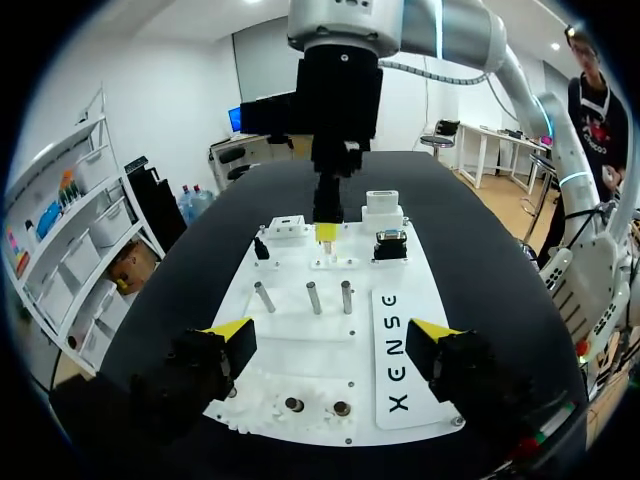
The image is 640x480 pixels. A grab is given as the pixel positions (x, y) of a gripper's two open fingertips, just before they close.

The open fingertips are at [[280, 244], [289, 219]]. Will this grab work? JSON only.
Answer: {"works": true}

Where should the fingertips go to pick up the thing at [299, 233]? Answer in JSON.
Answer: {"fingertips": [[265, 230], [314, 228]]}

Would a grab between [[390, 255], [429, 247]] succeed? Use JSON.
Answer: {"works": false, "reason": "finger_hits_object"}

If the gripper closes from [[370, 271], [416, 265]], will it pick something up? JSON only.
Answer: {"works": false, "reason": "misses"}

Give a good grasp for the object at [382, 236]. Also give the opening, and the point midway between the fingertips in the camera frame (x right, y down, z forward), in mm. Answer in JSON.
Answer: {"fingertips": [[368, 258], [409, 249]], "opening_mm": 56, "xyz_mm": [72, 11, 247]}

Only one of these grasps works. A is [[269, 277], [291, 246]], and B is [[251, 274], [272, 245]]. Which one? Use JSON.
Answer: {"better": "B", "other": "misses"}

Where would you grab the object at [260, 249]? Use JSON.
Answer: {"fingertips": [[248, 262], [281, 254]]}

